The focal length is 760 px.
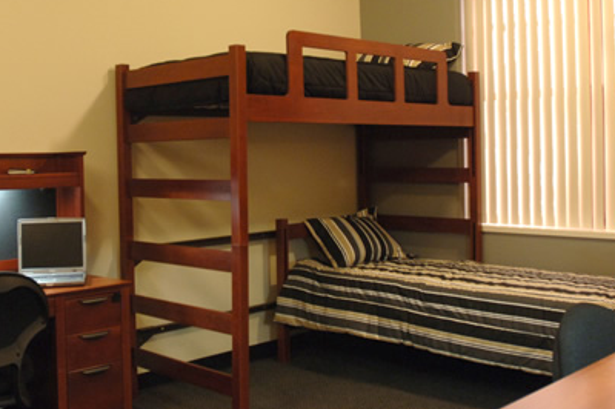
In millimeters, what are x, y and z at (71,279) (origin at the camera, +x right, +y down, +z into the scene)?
(-987, 313, 3114)

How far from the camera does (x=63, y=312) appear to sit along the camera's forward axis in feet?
9.50

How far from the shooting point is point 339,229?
4516 mm

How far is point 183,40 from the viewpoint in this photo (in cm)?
403

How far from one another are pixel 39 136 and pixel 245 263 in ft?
3.83

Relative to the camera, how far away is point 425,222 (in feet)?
16.0

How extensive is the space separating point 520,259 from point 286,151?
1.49 meters

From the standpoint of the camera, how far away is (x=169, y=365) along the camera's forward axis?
3.49 metres

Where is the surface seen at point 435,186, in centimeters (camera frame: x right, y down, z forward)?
(80, -12, 488)

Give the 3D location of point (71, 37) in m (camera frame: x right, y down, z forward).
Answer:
(-1.14, -0.80, 3.52)

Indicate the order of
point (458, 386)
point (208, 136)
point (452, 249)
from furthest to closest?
1. point (452, 249)
2. point (458, 386)
3. point (208, 136)

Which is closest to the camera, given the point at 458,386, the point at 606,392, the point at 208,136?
the point at 606,392

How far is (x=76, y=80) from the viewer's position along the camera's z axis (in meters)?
3.54

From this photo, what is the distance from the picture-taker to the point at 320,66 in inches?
140

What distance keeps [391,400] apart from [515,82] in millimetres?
2014

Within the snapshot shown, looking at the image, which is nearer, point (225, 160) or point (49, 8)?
point (49, 8)

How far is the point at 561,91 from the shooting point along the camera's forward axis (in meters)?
4.40

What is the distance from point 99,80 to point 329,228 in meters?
1.62

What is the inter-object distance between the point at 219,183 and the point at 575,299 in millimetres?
1657

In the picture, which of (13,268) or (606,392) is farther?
(13,268)

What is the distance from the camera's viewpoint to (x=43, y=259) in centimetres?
312

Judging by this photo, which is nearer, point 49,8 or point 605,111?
point 49,8

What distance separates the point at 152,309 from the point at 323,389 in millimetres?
981
